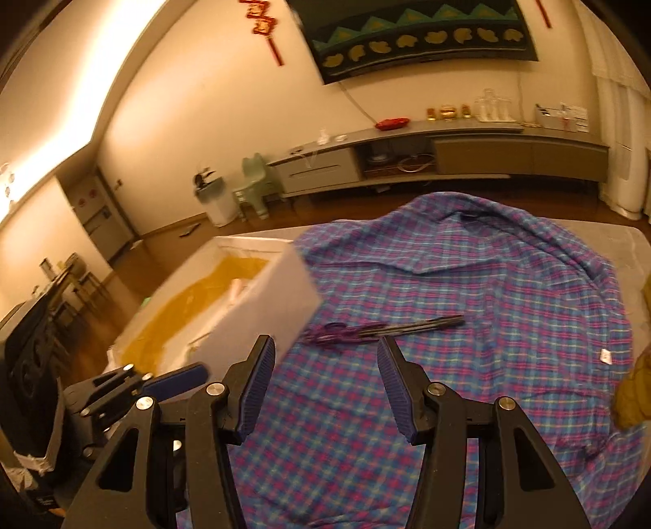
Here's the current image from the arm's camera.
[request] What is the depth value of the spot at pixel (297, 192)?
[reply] approx. 1.773 m
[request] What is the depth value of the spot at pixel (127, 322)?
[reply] approx. 1.723 m
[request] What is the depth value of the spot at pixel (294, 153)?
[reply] approx. 1.603 m
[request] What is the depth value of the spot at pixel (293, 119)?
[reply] approx. 1.665 m
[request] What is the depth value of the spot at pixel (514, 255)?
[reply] approx. 0.309 m
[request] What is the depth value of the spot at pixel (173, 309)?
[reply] approx. 0.405 m
